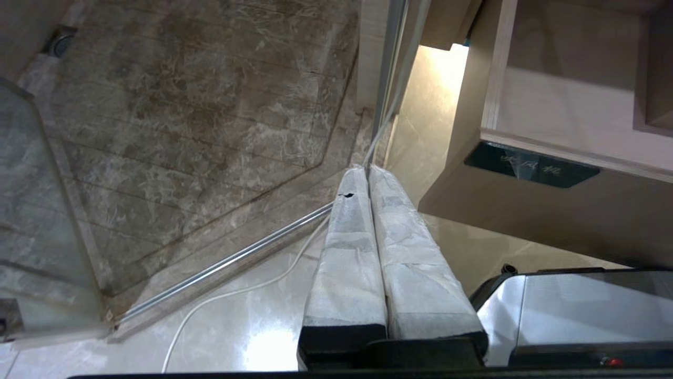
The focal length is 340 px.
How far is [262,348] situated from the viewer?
60.7 cm

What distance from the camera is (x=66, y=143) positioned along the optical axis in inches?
32.84

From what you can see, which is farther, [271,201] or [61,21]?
[61,21]

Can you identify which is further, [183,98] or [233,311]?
[233,311]

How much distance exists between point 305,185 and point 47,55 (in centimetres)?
84.8

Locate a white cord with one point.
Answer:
(244, 290)

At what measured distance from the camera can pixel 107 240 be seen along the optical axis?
36.5 cm

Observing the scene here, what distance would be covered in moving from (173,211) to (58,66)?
0.85 metres

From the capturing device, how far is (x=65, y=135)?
2.797ft

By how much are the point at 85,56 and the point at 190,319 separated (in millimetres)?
790

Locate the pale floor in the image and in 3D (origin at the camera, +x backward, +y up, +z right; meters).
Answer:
(252, 326), at (-0.653, -0.253, -0.163)

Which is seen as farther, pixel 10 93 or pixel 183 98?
pixel 10 93

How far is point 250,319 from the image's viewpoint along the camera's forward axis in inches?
25.95

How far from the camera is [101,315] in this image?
2.243ft

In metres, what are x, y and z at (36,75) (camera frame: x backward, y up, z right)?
(-0.929, 0.334, -0.830)

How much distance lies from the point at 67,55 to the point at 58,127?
0.759ft

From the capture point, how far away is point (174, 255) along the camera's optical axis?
27.99 inches

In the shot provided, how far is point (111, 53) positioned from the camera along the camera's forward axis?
0.92m

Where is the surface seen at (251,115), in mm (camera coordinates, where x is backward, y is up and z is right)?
(-836, 198, -213)
